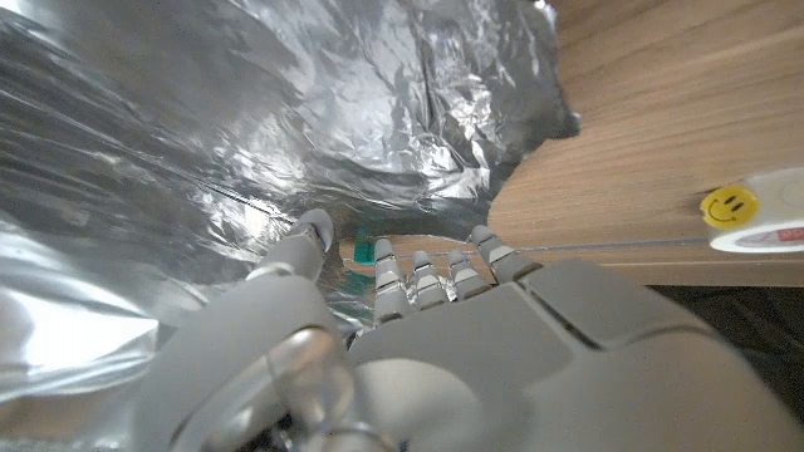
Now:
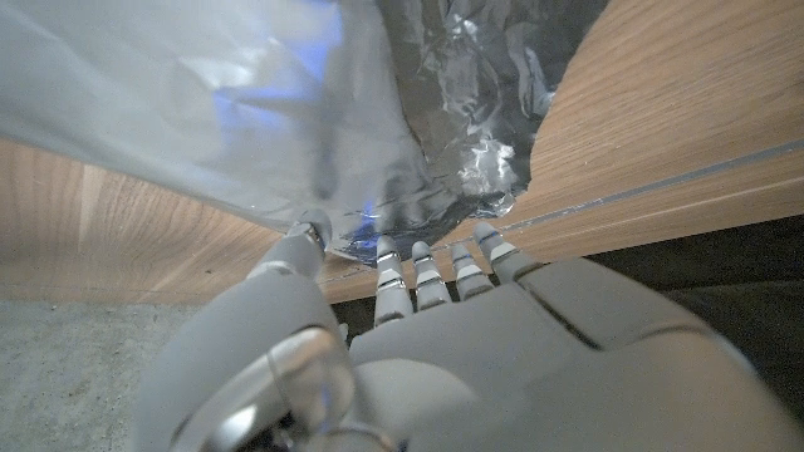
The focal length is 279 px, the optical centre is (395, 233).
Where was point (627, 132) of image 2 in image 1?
[562, 210]
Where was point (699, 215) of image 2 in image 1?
[623, 272]
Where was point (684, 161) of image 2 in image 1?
[606, 235]
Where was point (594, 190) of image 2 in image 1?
[540, 241]
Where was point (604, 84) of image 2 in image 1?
[544, 181]
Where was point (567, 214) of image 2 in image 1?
[518, 252]
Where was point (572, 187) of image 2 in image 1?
[522, 236]
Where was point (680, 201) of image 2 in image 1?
[607, 260]
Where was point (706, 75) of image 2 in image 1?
[615, 190]
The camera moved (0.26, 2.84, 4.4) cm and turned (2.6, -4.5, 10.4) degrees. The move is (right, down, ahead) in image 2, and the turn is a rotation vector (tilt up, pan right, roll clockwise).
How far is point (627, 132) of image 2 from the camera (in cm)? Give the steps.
In image 1: (562, 210)
Lens distortion: small, but non-square pixels can throw off triangulation
Estimated depth: about 19.1 cm
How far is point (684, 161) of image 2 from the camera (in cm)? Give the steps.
In image 1: (606, 235)
Lens distortion: small
Corrected for the turn = (606, 235) rotated by (-2.6, 4.5, -10.4) degrees = (640, 205)
Parallax in x = 640 - 684 = -44 px
Pixels from centre = 640 - 395 = 245 px
Depth = (focal length * move right - pixels from centre * move ahead) / parallax = (279 * 0.26 - 245 * 4.4) / (-44) = (72.54 - 1078) / (-44) = -1005.46 / (-44) = 22.9 cm
